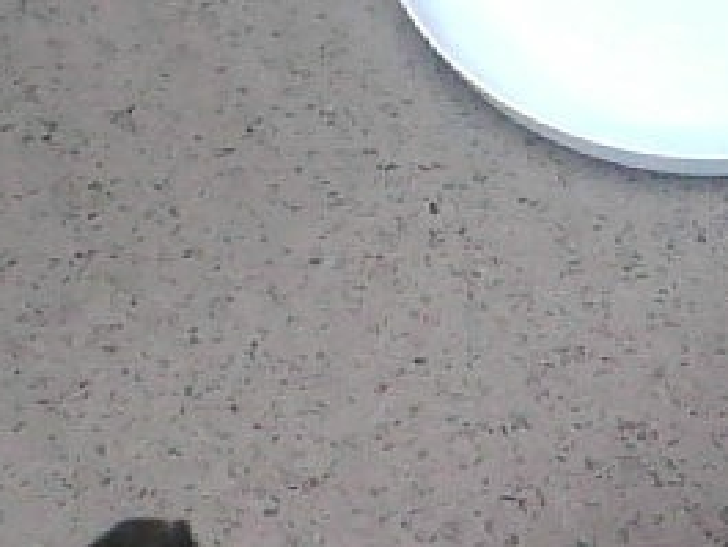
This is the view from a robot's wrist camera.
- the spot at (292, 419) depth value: 32.5 centimeters.
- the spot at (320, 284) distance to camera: 34.4 centimeters.
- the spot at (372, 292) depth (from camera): 34.0 centimeters.
